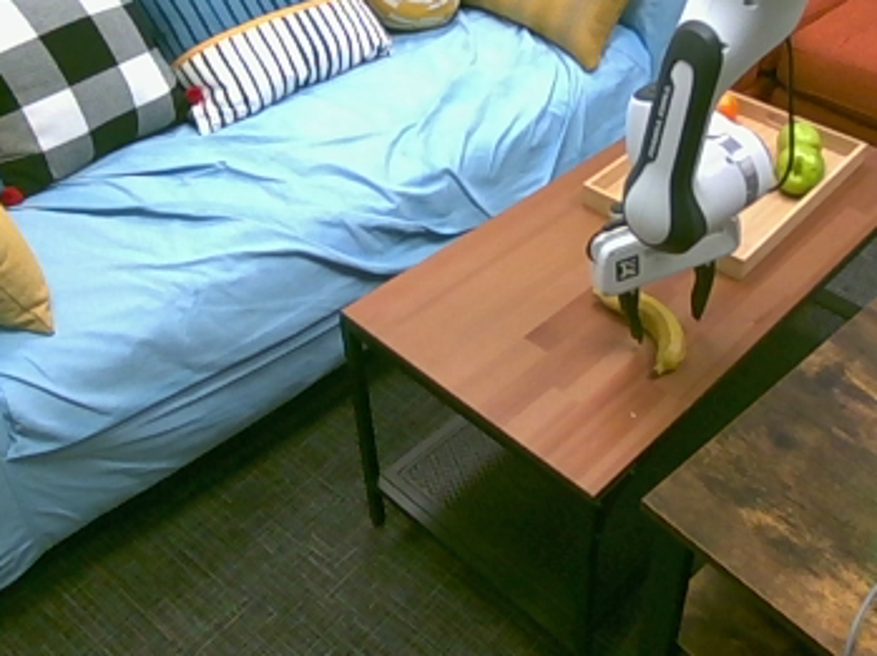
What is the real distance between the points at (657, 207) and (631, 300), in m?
0.25
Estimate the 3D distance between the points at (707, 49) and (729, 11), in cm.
4.0
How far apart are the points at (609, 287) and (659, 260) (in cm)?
7.2
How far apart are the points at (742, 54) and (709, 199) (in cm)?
16.2
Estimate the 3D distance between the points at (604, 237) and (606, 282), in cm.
5.7
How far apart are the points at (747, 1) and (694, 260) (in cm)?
41.5
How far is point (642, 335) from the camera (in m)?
1.28
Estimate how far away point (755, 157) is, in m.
1.07
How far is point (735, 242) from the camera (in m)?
1.26
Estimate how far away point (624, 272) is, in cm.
120.7
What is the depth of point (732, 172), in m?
1.05
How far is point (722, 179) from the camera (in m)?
1.04
